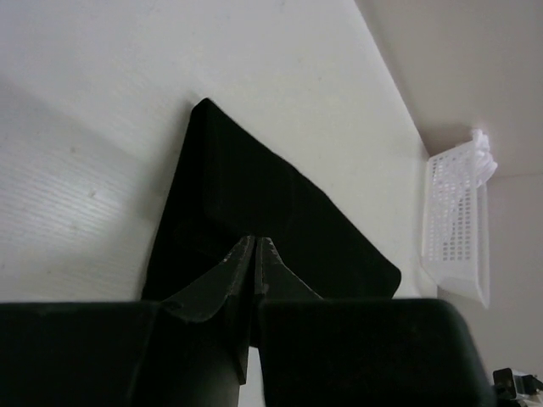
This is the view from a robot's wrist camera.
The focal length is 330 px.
<question>Which one is less deep in the scene, the surface at 473,309 or the black fabric at 255,191?</question>
<answer>the black fabric at 255,191</answer>
<question>Can you measure the surface at 193,25 to the black fabric at 255,191? Answer in centimetres.</question>
<answer>14 cm</answer>
<question>Which has the lower depth value, the surface at 528,69 or the surface at 79,55?</question>
<answer>the surface at 79,55</answer>
<question>Who's farther from the camera here, the surface at 488,112 or the surface at 305,233?</question>
<answer>the surface at 488,112</answer>
<question>How far is the surface at 193,25 from where the picture was taken? Answer in centimetres.</question>
<answer>25 cm</answer>
